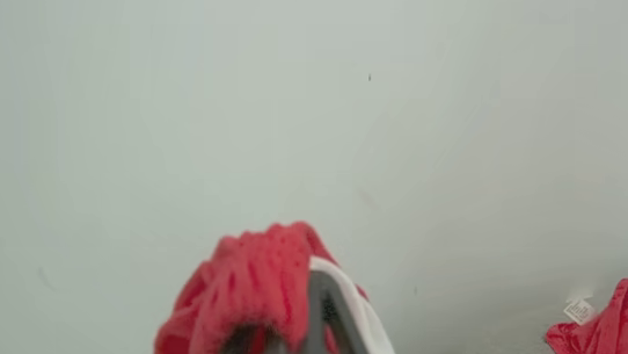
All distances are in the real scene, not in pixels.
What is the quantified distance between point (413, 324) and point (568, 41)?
0.504 m

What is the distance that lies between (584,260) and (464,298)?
30.7 centimetres

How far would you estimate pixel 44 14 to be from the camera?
21.59 inches

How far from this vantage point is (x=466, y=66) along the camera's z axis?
2.697 ft

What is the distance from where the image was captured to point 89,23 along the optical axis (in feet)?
1.872

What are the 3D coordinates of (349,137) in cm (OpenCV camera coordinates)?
(4.7, -5.0, 76.4)

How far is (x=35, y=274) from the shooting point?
24.12 inches

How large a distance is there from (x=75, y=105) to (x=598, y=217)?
95.5cm

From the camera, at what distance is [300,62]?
2.284 ft

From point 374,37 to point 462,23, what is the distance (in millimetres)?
140

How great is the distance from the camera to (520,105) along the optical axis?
0.899 metres

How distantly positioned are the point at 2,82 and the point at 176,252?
272 millimetres

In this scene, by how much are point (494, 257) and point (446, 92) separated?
13.09 inches

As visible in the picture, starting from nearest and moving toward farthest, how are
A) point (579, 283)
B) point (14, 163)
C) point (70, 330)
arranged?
point (14, 163) → point (70, 330) → point (579, 283)

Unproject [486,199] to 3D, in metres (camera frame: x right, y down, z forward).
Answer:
(0.277, 0.038, 0.930)

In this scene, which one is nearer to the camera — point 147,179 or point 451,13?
point 147,179

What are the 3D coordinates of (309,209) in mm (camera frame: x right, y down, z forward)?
(-5, 44, 757)

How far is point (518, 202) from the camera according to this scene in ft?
3.193

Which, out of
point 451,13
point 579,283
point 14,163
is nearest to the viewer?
point 14,163

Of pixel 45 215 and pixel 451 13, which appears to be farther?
pixel 451 13

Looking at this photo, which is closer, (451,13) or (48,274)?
(48,274)

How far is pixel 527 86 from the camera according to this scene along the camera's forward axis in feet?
2.929

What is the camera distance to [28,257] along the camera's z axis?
604 millimetres
